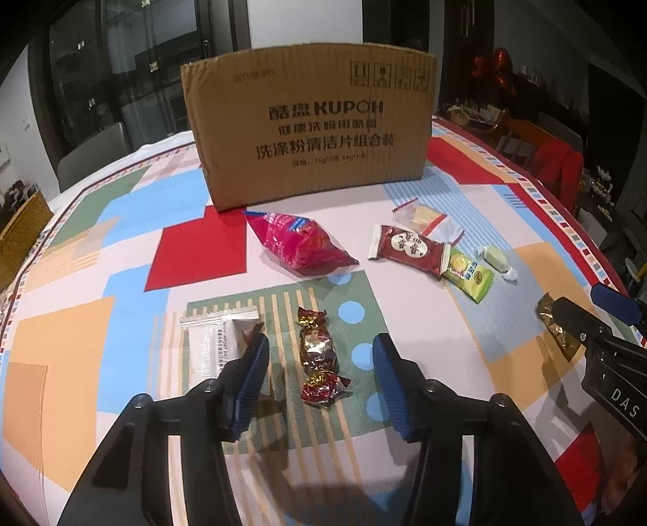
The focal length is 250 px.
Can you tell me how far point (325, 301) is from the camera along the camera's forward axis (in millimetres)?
165

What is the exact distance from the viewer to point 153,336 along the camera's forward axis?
0.147m

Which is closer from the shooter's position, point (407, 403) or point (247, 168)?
point (407, 403)

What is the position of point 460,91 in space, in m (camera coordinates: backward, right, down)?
(-1.702, 1.423, -1.866)

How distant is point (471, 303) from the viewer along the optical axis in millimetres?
157

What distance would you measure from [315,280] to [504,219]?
226 millimetres

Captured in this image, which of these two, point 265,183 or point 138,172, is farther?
point 138,172

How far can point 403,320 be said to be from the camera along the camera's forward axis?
0.152 metres

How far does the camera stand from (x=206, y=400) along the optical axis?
0.067m

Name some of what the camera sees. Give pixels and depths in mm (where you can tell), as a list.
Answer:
- tablecloth (81, 324)
- foil-wrapped candy (318, 358): 122 mm

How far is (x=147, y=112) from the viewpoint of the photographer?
1.004 metres

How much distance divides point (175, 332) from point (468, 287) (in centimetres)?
21.2

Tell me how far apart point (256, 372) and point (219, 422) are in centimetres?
3.6

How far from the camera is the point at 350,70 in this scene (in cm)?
15.4

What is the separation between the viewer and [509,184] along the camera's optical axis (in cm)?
27.7

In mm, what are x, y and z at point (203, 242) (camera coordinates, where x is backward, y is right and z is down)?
(-209, -107, -30)

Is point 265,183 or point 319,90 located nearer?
point 319,90

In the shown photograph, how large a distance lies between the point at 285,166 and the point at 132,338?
0.198 m
